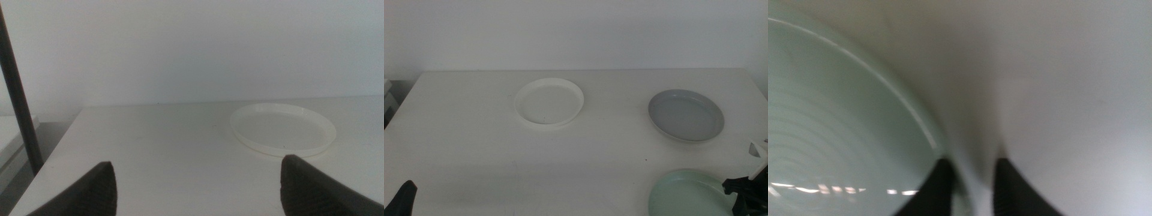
From the viewpoint of this photo, the dark upright post located at (x=18, y=102) is 40.4 cm away.
Measured left/right from the fingertips, the dark upright post located at (x=18, y=102) sits 26.1 cm to the left.
